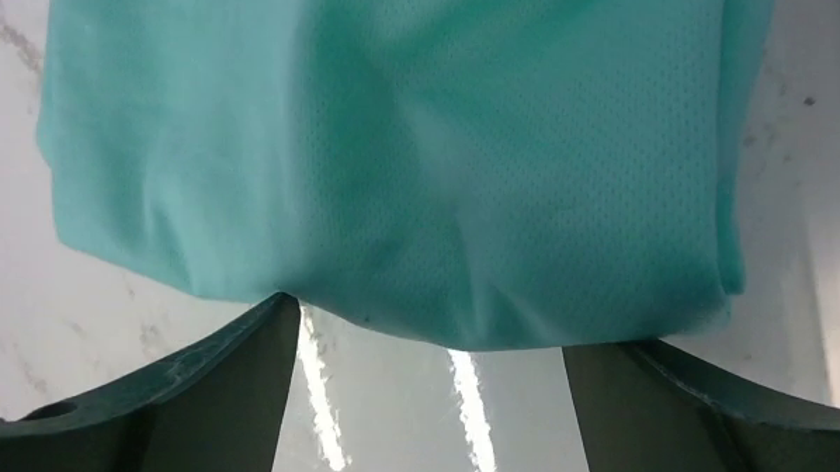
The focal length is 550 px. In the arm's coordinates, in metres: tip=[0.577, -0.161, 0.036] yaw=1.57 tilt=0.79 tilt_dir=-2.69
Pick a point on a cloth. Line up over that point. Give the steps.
Cloth: pixel (441, 115)
Spot straight below the gripper: (427, 305)
Offset right in the picture ~ 0.011 m
Offset up in the picture ~ 0.050 m
Picture right, in the arm's axes = (cos(yaw), sin(yaw)) = (cos(1.57), sin(1.57)) = (0.001, 1.000)
Picture up, in the arm's axes = (-sin(yaw), cos(yaw)) = (-1.000, 0.001)
Move = offset right * picture right + offset up * picture up = 0.011 * (0.001, 1.000) + 0.050 * (-1.000, 0.001) = (-0.050, 0.011) m
New position = tip + move = (0.577, -0.161) + (-0.050, 0.011) = (0.527, -0.150) m
Length of the move = sqrt((-0.050)**2 + 0.011**2) = 0.051 m
Lined up before moving (within 0.02 m)? 0.051 >= 0.02, so no
